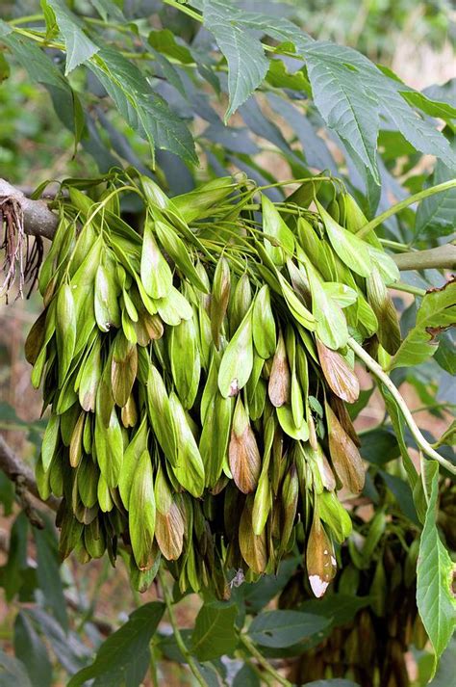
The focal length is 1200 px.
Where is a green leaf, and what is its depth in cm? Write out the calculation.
Location: (345, 98)
Edges: (322, 41), (379, 182)
Span in pixels = √((379 − 322)² + (182 − 41)²) = 152 px
Physical span ≈ 4.8 cm
Distance from the camera = focal length × physical span / span in pixels = 1200 × 4.8 / 152 = 37.9 cm
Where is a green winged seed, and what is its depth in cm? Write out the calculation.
Location: (142, 513)
Edges: (141, 569), (143, 451)
Span in pixels = √((143 − 141)² + (569 − 451)²) = 118 px
Physical span ≈ 3.5 cm
Distance from the camera = focal length × physical span / span in pixels = 1200 × 3.5 / 118 = 35.6 cm
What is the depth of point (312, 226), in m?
0.39
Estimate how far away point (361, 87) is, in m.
0.38
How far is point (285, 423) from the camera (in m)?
0.36
